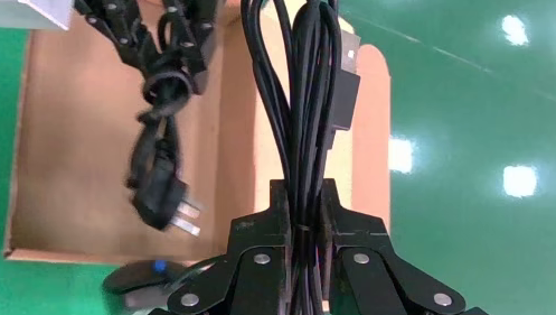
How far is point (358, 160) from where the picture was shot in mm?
509

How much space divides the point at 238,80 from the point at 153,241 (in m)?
0.15

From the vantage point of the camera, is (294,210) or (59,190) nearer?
(294,210)

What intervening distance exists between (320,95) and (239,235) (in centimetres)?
4.8

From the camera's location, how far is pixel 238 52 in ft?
1.40

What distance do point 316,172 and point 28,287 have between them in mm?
288

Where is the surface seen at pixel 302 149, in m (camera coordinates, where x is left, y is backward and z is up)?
(-0.007, -0.144, 0.002)

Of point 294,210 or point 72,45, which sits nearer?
point 294,210

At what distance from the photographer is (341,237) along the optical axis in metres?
0.12

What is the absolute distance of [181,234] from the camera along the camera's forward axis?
40.5cm

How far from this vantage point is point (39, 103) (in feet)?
1.21

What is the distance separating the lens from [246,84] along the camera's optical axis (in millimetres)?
411

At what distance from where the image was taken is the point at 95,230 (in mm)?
369

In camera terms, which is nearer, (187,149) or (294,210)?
(294,210)

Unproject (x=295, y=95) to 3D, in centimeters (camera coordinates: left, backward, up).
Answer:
(-0.5, -14.4, 1.8)

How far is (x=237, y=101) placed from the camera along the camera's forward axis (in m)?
0.42

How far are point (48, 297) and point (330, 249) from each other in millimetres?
296

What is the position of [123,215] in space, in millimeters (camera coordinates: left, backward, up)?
(122, -383, -46)

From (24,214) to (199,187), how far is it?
0.14 m

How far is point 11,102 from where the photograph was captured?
363 millimetres

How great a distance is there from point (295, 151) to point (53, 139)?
0.28 meters
